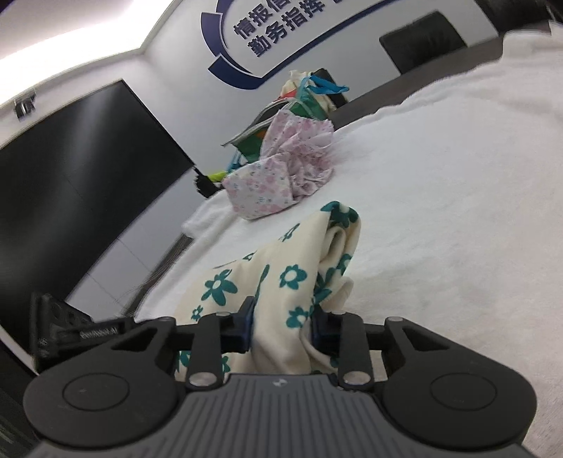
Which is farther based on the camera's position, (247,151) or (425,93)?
(247,151)

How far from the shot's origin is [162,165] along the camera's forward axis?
7.348 ft

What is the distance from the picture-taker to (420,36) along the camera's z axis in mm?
953

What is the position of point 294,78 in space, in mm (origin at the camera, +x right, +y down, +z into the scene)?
(86, -1101, 1562)

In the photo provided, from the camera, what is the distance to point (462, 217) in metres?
0.170

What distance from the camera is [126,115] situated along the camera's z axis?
200.9cm

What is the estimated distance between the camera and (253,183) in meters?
0.441

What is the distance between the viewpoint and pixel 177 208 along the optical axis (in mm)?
2258

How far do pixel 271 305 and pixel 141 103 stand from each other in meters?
2.888

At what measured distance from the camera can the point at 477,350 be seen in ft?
0.325

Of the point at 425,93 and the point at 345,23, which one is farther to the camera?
the point at 345,23

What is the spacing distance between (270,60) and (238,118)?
29.71 inches

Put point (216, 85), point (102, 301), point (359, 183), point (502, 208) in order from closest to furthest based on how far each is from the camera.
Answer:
point (502, 208) < point (359, 183) < point (102, 301) < point (216, 85)

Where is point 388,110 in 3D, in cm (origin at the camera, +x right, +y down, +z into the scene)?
(21.2, -25.7, 44.9)

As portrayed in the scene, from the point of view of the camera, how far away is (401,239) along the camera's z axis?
0.668 feet

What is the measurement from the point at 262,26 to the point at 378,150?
7.951 feet

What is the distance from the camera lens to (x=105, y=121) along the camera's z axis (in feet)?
6.000

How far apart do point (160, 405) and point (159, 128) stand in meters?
2.802

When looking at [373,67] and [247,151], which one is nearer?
[247,151]

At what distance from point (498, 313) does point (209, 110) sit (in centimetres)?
309.5

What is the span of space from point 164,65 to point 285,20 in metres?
1.505

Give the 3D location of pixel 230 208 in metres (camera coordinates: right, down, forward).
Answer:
(-0.115, -0.070, 0.581)

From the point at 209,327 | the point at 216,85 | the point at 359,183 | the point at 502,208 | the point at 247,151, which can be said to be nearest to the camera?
the point at 209,327
